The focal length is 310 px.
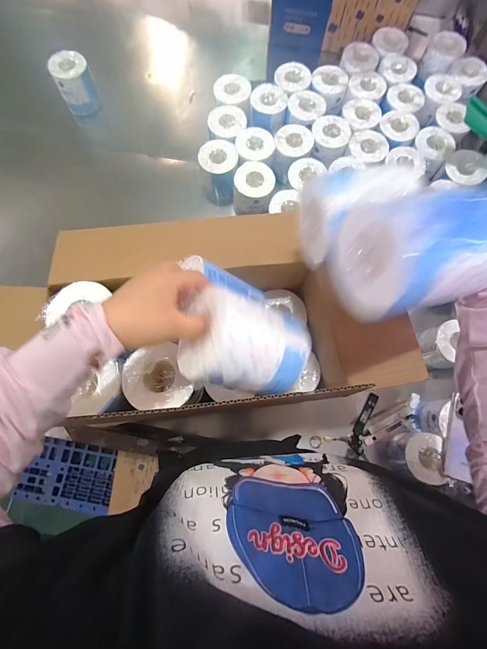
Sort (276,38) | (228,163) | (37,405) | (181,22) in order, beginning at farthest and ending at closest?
1. (181,22)
2. (276,38)
3. (228,163)
4. (37,405)

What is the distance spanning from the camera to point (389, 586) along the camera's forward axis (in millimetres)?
197

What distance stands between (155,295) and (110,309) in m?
0.042

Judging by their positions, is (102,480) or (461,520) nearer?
(461,520)

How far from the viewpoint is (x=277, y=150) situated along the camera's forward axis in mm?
785

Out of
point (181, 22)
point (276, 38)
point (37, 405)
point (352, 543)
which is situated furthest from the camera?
point (181, 22)

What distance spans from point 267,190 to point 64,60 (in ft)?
2.186

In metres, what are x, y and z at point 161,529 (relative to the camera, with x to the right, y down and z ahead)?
(-0.050, 0.124, 0.189)

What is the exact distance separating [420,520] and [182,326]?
25.3 cm

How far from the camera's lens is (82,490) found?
1243 millimetres

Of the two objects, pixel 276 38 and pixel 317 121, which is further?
pixel 276 38

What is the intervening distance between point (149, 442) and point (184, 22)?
57.88 inches

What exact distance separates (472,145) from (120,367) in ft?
3.615

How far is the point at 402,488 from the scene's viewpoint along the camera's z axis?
0.894 ft

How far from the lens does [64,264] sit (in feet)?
1.539

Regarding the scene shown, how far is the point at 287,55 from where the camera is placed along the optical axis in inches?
39.79

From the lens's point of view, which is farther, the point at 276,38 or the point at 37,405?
the point at 276,38

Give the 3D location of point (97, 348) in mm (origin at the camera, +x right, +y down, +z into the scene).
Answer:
(-122, 20, 262)

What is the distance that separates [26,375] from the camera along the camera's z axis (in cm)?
24.6

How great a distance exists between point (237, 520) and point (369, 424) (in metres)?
0.606

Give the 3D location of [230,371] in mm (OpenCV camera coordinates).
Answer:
(-13, 44, 292)

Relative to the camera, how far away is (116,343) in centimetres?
27.0

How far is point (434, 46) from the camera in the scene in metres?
0.866
